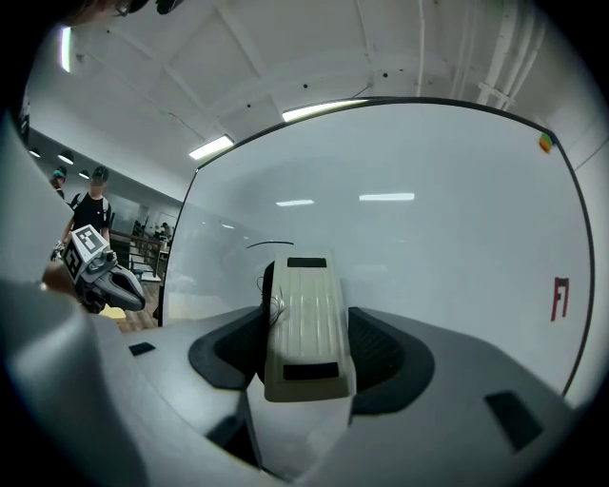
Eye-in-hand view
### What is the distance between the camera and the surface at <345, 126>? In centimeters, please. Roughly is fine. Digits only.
22

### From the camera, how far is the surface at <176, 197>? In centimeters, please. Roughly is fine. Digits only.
343

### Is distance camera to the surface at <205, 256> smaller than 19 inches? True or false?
true

